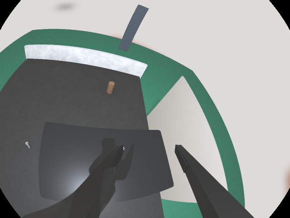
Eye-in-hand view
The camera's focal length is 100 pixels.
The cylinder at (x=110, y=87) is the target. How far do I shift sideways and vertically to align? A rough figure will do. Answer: 7 inches left and 3 inches up
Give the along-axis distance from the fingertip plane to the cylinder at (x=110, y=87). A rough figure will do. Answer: 14 inches
